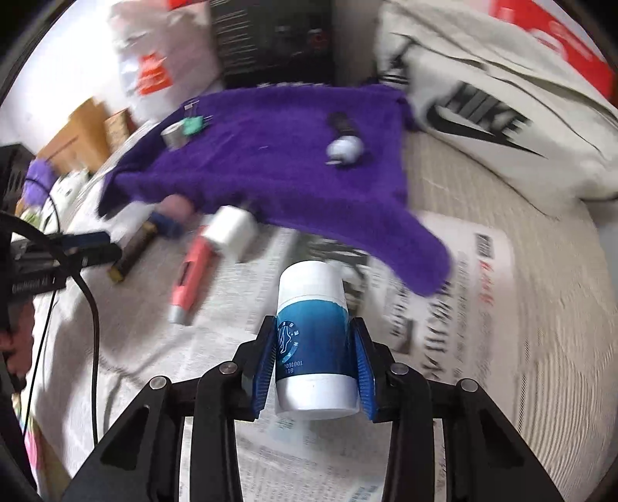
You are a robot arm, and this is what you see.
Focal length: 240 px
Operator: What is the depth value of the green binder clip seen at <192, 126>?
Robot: 265 mm
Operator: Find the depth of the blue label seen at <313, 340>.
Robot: 89 mm
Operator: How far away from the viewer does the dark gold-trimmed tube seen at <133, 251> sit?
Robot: 169 mm
